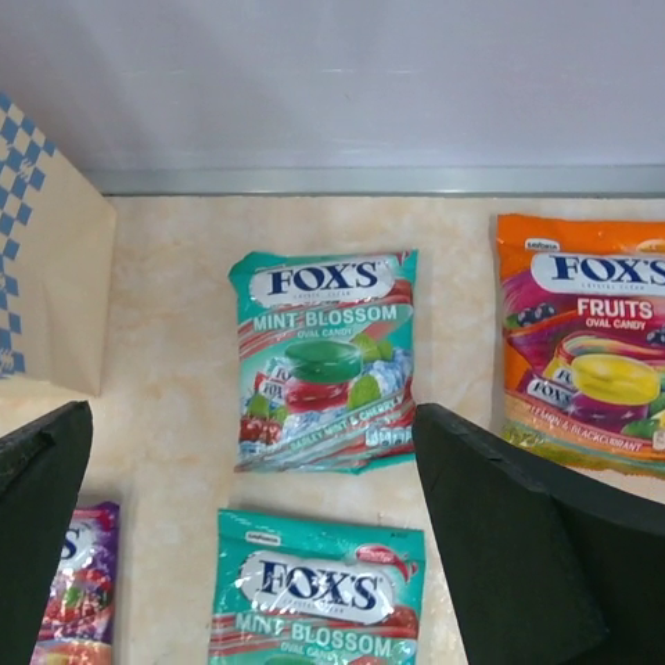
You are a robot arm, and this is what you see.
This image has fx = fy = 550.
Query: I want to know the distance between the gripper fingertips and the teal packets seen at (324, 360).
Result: approximately 21.5cm
